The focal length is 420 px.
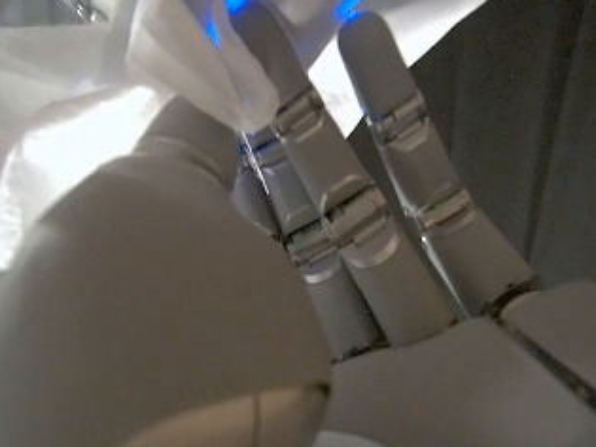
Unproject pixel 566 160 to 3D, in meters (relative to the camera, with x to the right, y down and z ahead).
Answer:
(0.234, -0.050, 0.369)

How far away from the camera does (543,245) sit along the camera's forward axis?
399mm

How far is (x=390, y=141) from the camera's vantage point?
0.375ft

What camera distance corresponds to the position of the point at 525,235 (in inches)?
16.05

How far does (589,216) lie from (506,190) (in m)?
0.071

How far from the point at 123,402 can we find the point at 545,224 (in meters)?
0.430

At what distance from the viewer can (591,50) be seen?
1.109 feet

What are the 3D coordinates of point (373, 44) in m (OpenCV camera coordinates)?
(0.021, -0.044, 0.117)

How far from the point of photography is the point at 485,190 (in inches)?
16.49

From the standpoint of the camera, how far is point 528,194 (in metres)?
0.395

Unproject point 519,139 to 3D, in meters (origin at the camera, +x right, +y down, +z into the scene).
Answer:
(0.202, -0.069, 0.387)

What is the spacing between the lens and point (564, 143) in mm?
366

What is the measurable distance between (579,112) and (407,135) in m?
0.322

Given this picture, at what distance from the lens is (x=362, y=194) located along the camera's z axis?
0.107 metres

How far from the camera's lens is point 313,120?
0.111 meters

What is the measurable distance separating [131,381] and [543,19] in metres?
0.412
